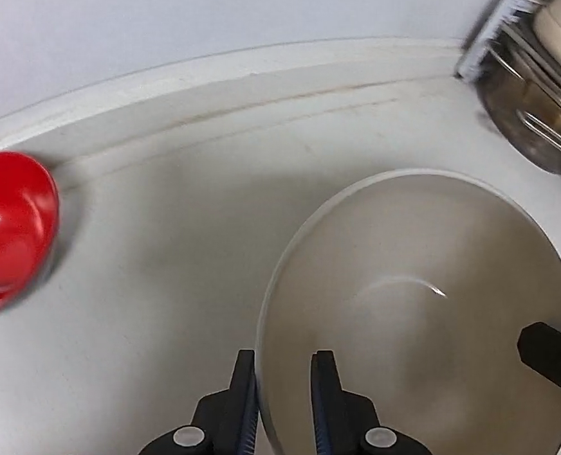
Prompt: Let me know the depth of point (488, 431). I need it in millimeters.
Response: Around 134 millimeters.

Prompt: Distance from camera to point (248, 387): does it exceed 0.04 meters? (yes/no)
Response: Yes

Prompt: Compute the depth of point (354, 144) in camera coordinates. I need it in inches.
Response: Somewhere near 15.3 inches.

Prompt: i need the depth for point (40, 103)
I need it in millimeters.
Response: Looks like 267 millimeters.

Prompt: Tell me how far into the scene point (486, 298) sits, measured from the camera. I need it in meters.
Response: I'd estimate 0.156 meters.

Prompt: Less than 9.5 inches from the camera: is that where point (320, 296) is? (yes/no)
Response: Yes

